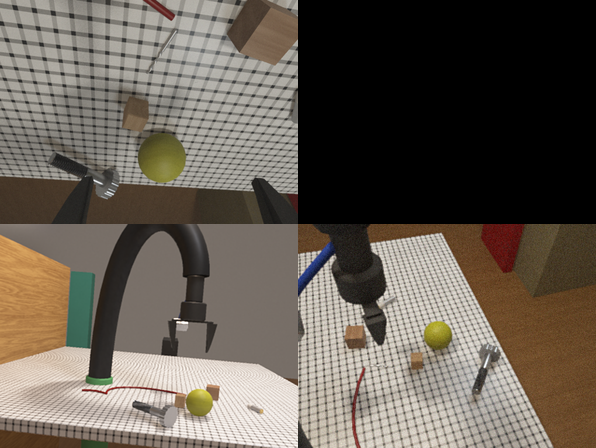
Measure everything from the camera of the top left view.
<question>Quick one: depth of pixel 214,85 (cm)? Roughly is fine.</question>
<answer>25 cm</answer>
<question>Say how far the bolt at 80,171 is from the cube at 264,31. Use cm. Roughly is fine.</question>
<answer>30 cm</answer>
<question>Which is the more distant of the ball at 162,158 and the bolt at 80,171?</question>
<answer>The bolt</answer>
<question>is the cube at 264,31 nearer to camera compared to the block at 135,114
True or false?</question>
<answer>True</answer>
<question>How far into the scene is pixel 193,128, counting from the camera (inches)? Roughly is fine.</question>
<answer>12 in</answer>
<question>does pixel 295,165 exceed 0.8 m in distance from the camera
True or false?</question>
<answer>False</answer>
